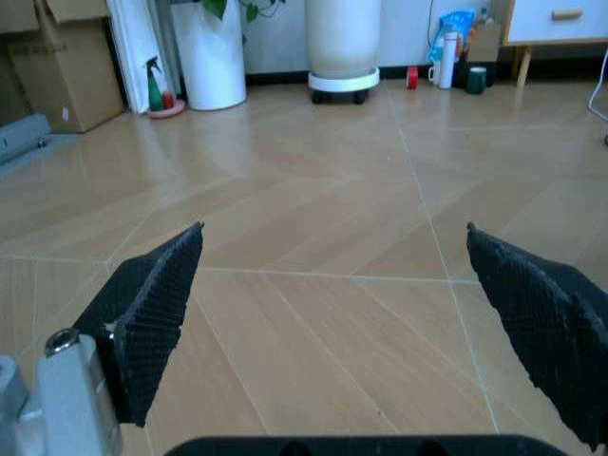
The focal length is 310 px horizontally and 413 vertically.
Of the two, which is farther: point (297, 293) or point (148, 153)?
point (148, 153)

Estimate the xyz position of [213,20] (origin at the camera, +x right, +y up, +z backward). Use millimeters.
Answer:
(-452, 805, -1566)

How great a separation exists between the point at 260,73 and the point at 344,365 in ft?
6.313

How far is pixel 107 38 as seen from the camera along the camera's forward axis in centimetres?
173.6

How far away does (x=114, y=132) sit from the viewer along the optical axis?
1.566 meters

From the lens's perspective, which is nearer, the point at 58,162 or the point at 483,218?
the point at 483,218

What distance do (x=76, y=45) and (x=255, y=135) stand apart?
1011mm

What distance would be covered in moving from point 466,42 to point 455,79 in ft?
0.483

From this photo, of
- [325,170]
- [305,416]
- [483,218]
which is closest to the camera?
[305,416]

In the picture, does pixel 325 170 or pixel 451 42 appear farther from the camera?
pixel 451 42

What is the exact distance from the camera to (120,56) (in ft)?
5.522

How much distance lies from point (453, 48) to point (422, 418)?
1636mm

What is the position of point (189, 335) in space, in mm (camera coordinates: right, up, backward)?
(-205, -147, -561)

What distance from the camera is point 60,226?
90.1cm

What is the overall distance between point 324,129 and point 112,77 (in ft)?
4.257

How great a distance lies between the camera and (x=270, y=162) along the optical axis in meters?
1.127

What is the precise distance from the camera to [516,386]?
446mm

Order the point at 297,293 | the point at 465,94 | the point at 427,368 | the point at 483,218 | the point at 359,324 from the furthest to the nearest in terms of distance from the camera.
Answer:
the point at 465,94, the point at 483,218, the point at 297,293, the point at 359,324, the point at 427,368

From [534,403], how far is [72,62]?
78.19 inches

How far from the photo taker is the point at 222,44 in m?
1.630

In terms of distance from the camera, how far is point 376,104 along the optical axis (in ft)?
5.104

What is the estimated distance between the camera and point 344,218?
0.812 metres

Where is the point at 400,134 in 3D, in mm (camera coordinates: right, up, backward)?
(398, 285, -1228)
